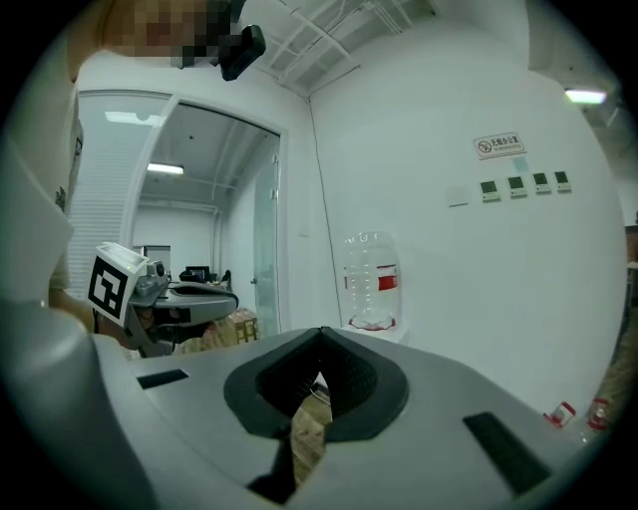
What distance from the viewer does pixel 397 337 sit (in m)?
0.592

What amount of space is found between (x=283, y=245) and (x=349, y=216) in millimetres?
500

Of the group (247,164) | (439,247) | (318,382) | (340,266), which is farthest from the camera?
(247,164)

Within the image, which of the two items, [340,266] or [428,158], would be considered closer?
[428,158]

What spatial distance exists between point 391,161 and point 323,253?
0.748 m

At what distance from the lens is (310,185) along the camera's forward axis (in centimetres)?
122.9

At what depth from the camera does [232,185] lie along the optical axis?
10.974 feet

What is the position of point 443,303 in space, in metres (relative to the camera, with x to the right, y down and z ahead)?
(0.569, 0.225, 0.562)

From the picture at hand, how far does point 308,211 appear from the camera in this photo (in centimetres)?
122.9

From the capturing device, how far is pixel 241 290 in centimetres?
279.7

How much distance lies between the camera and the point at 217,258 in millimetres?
3828

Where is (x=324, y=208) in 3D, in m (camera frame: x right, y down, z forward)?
(0.039, -0.346, 1.107)

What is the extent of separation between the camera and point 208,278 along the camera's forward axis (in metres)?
3.436

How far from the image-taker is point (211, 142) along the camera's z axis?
2.205 m

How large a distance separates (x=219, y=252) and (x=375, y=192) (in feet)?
14.504

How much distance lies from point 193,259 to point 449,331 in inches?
192.54

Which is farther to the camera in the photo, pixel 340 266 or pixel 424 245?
pixel 340 266

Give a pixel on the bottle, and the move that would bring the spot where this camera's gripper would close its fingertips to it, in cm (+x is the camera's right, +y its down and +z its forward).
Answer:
[371, 279], offset (21.8, 4.8, 48.4)
